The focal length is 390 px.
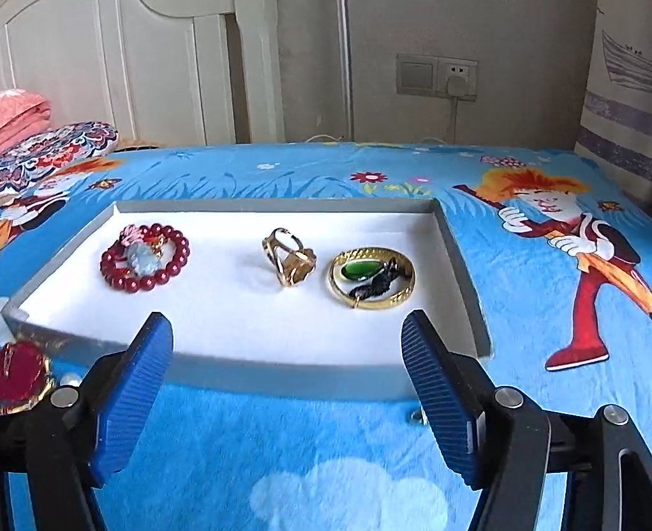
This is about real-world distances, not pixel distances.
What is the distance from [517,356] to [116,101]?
1.118 metres

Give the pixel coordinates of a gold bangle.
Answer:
[372, 279]

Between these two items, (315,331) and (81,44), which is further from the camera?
(81,44)

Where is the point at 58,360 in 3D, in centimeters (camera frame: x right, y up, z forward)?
(-16.8, -6.6, 20.5)

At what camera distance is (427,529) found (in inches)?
5.33

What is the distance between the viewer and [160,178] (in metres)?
0.447

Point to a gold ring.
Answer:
[289,257]

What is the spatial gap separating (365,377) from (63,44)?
127.4 cm

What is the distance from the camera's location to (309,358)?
0.219m

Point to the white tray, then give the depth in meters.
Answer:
[461,284], 0.236 meters

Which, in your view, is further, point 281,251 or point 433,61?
point 433,61

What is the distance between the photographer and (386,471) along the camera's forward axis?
161 mm

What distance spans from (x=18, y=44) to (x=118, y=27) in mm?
552

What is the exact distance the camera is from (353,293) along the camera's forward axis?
257 mm

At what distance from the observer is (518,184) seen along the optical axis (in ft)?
1.352

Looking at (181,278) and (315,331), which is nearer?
(315,331)

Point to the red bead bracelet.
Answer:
(145,260)

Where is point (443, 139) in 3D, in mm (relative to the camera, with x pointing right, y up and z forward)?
(263, 270, 811)

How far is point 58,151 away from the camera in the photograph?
63.9 centimetres

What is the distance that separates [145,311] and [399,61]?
0.732 m

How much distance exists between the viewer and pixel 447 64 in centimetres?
71.8

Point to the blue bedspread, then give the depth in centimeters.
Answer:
(349, 489), 15.5 centimeters
